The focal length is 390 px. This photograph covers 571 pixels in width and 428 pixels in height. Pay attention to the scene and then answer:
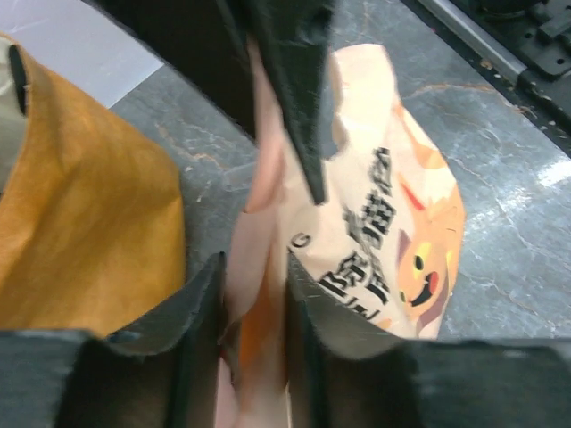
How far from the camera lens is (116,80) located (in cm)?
58.5

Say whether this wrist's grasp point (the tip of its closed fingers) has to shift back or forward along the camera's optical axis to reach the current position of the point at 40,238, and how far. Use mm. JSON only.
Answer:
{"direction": "forward", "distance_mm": 74}

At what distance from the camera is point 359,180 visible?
0.669 ft

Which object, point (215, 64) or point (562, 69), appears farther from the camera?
point (562, 69)

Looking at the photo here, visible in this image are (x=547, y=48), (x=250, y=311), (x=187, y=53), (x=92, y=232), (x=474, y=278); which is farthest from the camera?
(x=547, y=48)

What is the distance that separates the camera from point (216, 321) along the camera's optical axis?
0.341 feet

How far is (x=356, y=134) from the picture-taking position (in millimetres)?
214

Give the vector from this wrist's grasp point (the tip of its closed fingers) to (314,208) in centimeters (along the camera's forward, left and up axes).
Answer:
(0.5, -2.4, 2.1)

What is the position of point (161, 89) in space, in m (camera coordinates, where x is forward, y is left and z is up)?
(0.543, 0.180, 0.180)

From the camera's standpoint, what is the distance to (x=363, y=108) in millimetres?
227

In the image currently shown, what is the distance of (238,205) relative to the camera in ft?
1.464

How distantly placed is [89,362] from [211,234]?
419 mm

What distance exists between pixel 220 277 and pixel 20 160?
15.4 cm

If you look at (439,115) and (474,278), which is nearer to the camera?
(474,278)

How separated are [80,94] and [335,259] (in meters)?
0.229

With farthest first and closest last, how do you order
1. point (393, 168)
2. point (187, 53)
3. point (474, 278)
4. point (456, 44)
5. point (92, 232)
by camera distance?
point (456, 44) → point (474, 278) → point (92, 232) → point (393, 168) → point (187, 53)

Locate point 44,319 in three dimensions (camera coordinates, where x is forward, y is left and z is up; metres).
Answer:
(0.270, 0.178, -0.078)

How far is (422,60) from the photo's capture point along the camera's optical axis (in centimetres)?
42.3

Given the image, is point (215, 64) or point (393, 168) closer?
point (215, 64)

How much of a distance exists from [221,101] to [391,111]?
163 millimetres

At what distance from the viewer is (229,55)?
0.090 metres

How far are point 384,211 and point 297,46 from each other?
0.141 m

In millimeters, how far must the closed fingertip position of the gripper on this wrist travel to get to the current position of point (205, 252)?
306

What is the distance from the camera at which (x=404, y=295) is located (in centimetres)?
24.6

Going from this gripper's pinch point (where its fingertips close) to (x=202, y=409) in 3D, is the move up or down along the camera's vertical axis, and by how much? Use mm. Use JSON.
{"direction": "down", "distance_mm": 22}

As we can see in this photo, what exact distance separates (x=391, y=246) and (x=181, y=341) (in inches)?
6.97

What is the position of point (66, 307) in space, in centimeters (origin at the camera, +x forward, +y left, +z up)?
(28.5, 17.0, -7.2)
